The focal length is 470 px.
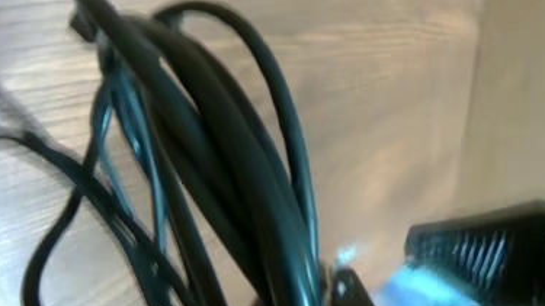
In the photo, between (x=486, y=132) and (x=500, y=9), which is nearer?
(x=500, y=9)

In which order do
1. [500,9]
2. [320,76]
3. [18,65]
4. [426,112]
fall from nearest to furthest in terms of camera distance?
[18,65], [320,76], [426,112], [500,9]

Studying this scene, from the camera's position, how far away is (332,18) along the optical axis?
477 millimetres

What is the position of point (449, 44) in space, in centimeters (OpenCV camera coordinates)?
(29.1, -17.8, 73.7)

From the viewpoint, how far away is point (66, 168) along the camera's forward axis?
0.312 meters

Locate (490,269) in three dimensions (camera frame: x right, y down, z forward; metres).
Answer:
(0.110, 0.059, 0.231)

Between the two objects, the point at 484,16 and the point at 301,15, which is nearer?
the point at 301,15

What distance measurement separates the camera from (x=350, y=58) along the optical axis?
0.523m

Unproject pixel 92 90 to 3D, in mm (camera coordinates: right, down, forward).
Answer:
(-112, -40, 309)

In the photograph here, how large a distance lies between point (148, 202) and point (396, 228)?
0.493 metres

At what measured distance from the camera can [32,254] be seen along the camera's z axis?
312 millimetres

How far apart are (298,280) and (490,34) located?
88.5cm

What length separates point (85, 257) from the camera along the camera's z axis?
0.340 meters

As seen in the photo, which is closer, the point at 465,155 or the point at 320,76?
the point at 320,76

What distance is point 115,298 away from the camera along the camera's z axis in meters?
0.370

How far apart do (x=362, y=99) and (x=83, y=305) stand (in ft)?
1.204

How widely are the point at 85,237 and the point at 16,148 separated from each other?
81mm

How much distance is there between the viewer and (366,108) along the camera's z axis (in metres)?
0.583

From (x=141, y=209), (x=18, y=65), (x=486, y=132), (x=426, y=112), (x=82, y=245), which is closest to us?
(x=18, y=65)

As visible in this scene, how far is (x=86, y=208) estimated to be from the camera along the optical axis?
0.332m

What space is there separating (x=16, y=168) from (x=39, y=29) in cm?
8.1

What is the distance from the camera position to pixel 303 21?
0.444m

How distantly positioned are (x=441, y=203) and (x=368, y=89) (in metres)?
0.436
